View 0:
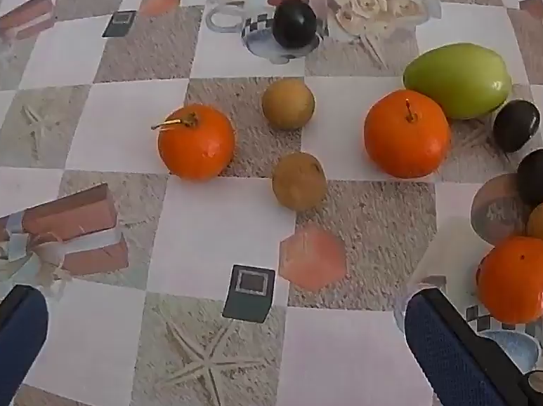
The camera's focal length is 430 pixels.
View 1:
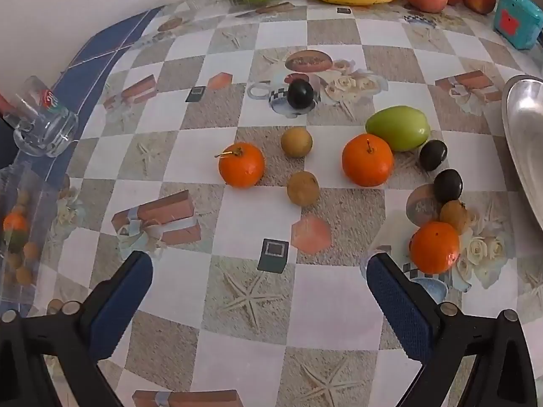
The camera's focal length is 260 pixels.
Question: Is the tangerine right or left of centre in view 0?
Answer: right

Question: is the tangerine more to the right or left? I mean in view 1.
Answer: right

